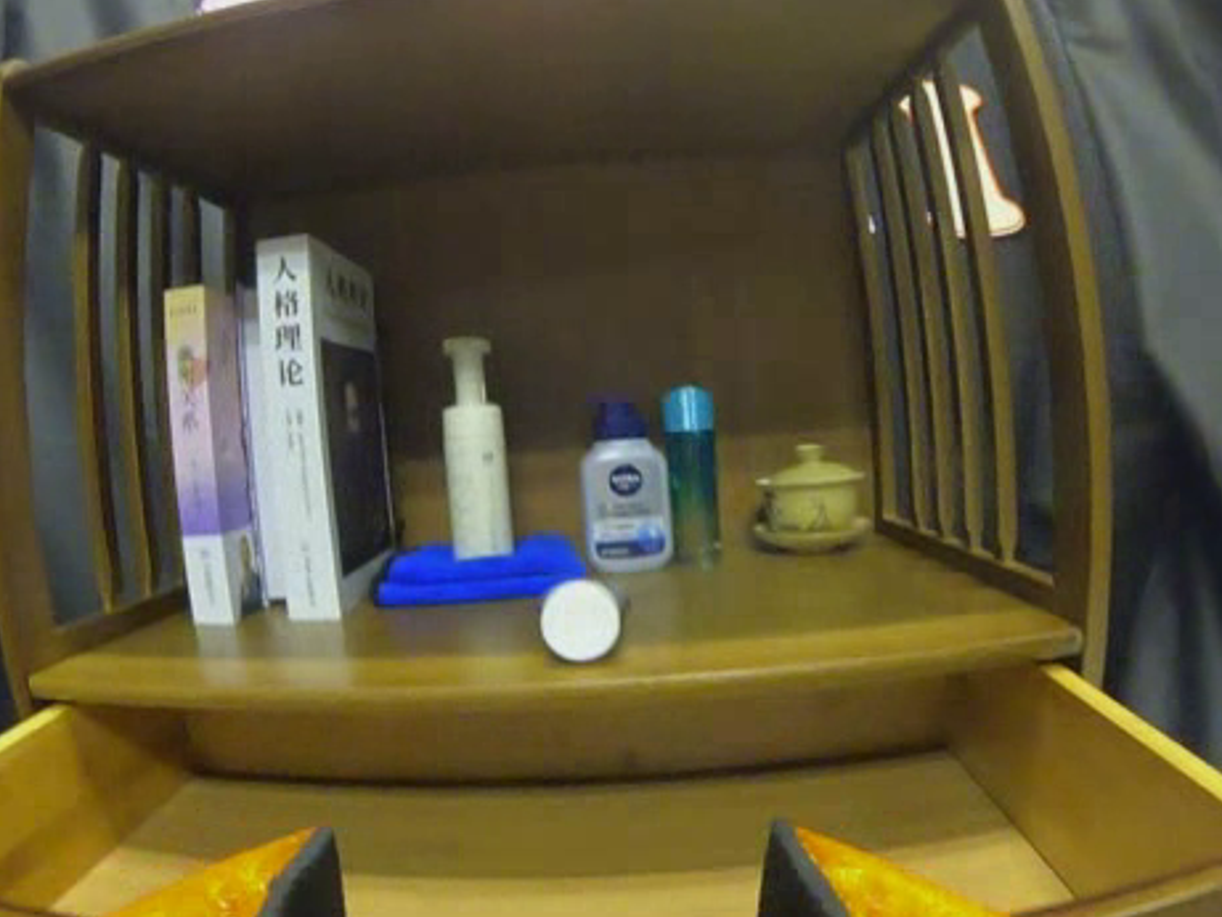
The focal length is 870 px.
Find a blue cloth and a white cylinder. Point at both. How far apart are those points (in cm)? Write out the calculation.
Blue cloth: pixel (481, 573), depth ≈ 55.2 cm
White cylinder: pixel (581, 618), depth ≈ 40.1 cm
Gap in the image plane ≈ 6.3 cm
Depth gap = 55.2 - 40.1 = 15.1 cm
Total distance = √(gap in the image plane² + depth gap²) = √(6.3² + 15.1²) = 16.4 cm
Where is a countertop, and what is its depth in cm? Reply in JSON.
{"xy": [807, 618], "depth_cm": 43.7}
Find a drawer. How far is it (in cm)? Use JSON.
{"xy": [544, 852], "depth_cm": 41.0}
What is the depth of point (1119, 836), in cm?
26.8
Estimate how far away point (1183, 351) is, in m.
0.89
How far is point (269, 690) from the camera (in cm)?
37.7
